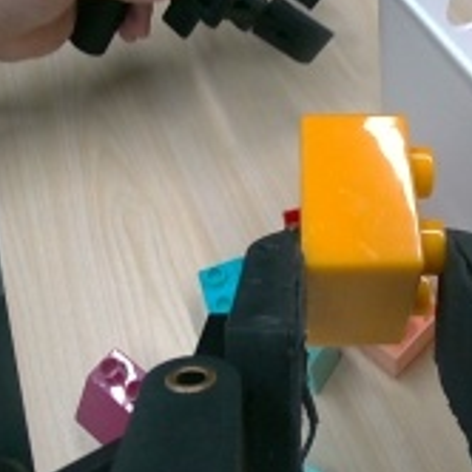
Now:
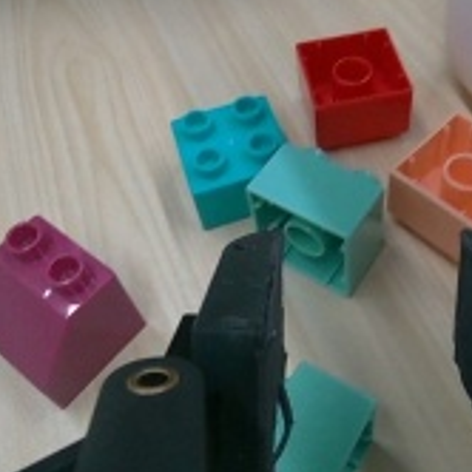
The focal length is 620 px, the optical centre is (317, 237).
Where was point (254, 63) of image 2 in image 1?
[256, 213]
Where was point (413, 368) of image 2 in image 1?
[356, 444]
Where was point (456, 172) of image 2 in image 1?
hidden
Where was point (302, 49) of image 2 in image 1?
[287, 215]
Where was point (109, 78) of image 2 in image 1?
[153, 224]
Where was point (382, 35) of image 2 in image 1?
hidden
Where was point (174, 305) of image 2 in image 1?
hidden
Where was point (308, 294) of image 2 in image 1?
hidden
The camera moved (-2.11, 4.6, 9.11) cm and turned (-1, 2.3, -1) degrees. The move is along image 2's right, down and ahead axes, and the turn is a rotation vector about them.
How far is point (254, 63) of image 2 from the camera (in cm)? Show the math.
Same point in image 1: (256, 213)
Lens distortion: small
With the camera's turn undone = (256, 213) rotated by (1, -2.3, 1) degrees = (231, 201)
Parallax in y = 201 - 63 = 138 px
Pixels from centre = 201 - 237 = -36 px
Depth = (focal length × move down - pixels from centre × move ahead) / parallax = (620 × 4.6 - (-36) × 9.11) / 138 = (2852 - (-327.96)) / 138 = 3179.96 / 138 = 23.0 cm
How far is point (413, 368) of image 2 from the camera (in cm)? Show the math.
Same point in image 1: (356, 444)
Lens distortion: small
With the camera's turn undone = (356, 444) rotated by (1, -2.3, 1) degrees = (327, 432)
Parallax in x = 327 - 413 = -86 px
Pixels from centre = 327 - 317 = 10 px
Depth = (focal length × move right - pixels from centre × move ahead) / parallax = (620 × (-2.11) - 10 × 9.11) / (-86) = (-1308.2 - 91.1) / (-86) = -1399.3 / (-86) = 16.3 cm
